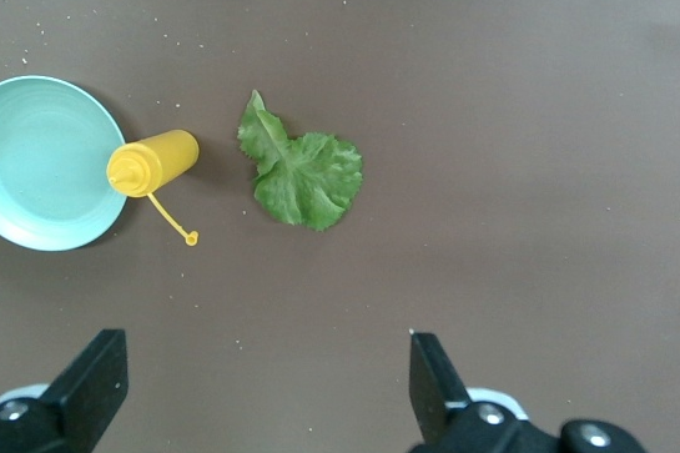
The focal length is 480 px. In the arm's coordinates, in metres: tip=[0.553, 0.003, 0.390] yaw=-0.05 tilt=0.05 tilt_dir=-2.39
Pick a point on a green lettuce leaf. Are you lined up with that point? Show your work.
Green lettuce leaf: pixel (308, 181)
Spot straight below the gripper: (305, 169)
Gap right in the image: about 0.004 m
Gap up in the image: about -0.015 m
Image right, in the arm's axes = (cos(yaw), sin(yaw)) = (cos(-0.05), sin(-0.05)) = (0.999, -0.050)
Image up, in the arm's axes = (-sin(yaw), cos(yaw)) = (0.050, 0.999)
Move = gap right * image right + gap up * image up = 0.004 * (0.999, -0.050) + (-0.015) * (0.050, 0.999) = (0.003, -0.015) m
Target = tip + move = (0.553, 0.003) + (0.003, -0.015) = (0.556, -0.012) m
Length of the move = sqrt(0.003^2 + (-0.015)^2) = 0.015 m
Lined up (within 0.02 m)? 0.015 < 0.02, so yes
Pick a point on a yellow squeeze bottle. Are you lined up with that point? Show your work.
Yellow squeeze bottle: pixel (145, 165)
Spot straight below the gripper: (305, 169)
Gap right in the image: about -0.129 m
Gap up in the image: about 0.026 m
Image right, in the arm's axes = (cos(yaw), sin(yaw)) = (cos(-0.05), sin(-0.05)) = (0.999, -0.050)
Image up, in the arm's axes = (-sin(yaw), cos(yaw)) = (0.050, 0.999)
Move = gap right * image right + gap up * image up = -0.129 * (0.999, -0.050) + 0.026 * (0.050, 0.999) = (-0.128, 0.032) m
Target = tip + move = (0.553, 0.003) + (-0.128, 0.032) = (0.425, 0.035) m
Length of the move = sqrt((-0.128)^2 + 0.032^2) = 0.132 m
Lined up (within 0.02 m)? 0.132 >= 0.02, so no
